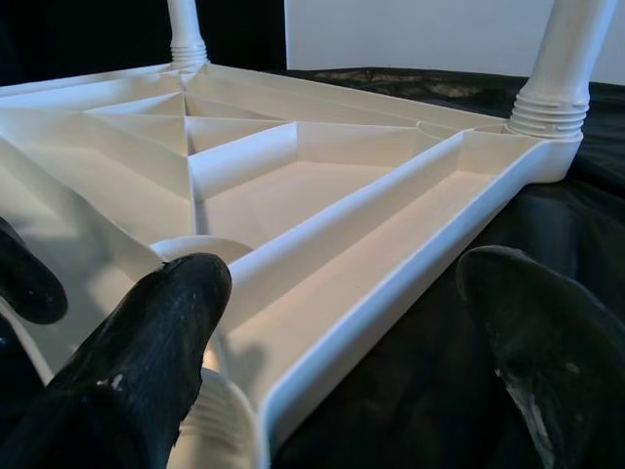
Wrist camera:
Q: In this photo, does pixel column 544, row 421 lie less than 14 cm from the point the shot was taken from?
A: yes
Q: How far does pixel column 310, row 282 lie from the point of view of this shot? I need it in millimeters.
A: 185 mm
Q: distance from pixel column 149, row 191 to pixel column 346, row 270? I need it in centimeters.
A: 14.9 cm
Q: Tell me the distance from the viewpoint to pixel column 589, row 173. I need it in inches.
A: 11.7 in
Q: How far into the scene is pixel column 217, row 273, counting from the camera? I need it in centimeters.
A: 9.5 cm
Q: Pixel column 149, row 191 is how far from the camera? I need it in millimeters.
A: 260 mm
